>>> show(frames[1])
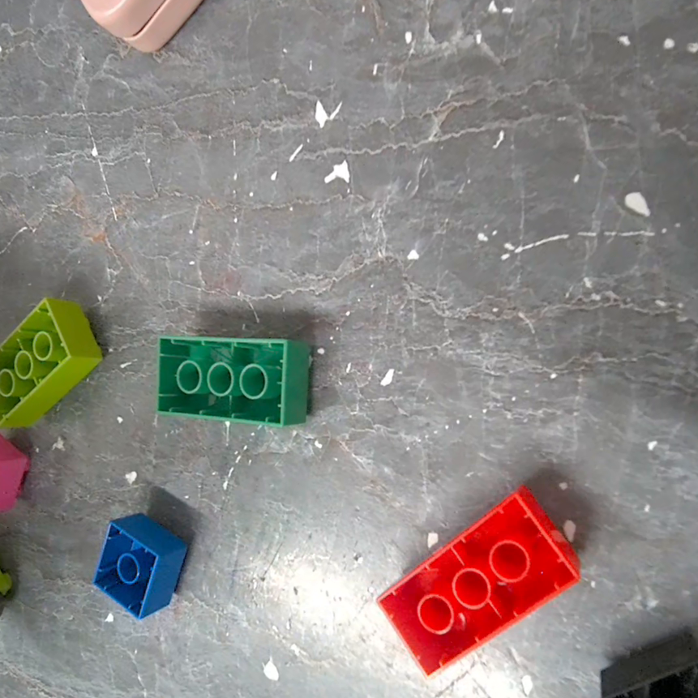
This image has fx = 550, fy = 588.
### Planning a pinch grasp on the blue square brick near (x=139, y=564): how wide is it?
41 mm

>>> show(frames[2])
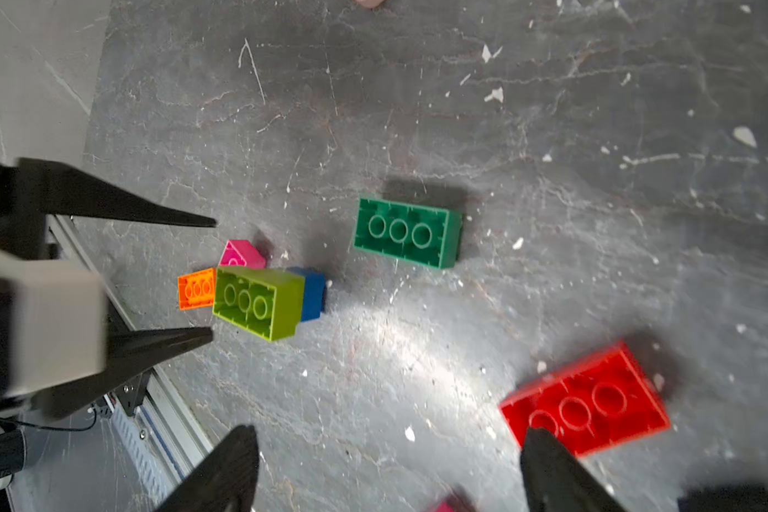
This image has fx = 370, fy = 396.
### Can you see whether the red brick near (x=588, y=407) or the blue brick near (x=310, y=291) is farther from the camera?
the blue brick

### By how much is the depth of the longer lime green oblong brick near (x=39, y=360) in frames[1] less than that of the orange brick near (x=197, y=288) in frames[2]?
101 mm

